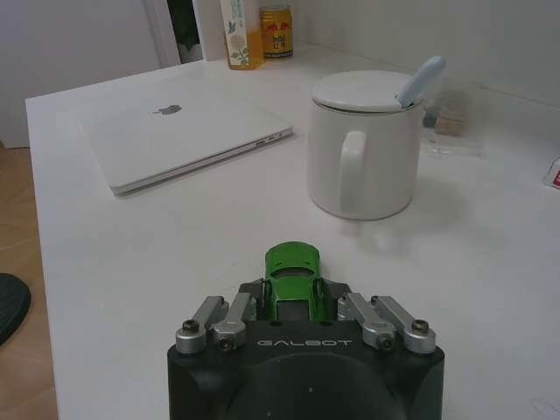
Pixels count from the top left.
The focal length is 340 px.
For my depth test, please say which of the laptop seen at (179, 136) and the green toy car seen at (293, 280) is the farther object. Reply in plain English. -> Of the laptop seen at (179, 136) and the green toy car seen at (293, 280), the more distant from the viewpoint is the laptop.
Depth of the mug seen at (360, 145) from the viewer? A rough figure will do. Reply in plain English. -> Seen from the camera, the mug seen at (360, 145) lies at a depth of 214 mm.
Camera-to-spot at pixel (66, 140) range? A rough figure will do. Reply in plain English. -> The spot at pixel (66, 140) sits 430 mm from the camera.
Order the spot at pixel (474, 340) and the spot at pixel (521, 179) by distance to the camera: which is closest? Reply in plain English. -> Comparing how far the spot at pixel (474, 340) and the spot at pixel (521, 179) are from the camera, the nearer is the spot at pixel (474, 340).
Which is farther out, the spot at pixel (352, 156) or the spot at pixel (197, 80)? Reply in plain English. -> Between the spot at pixel (352, 156) and the spot at pixel (197, 80), the more distant from the lens is the spot at pixel (197, 80).
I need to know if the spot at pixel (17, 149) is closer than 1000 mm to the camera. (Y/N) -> N
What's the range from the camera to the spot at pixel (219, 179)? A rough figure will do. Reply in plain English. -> Measured from the camera, the spot at pixel (219, 179) is 333 mm away.
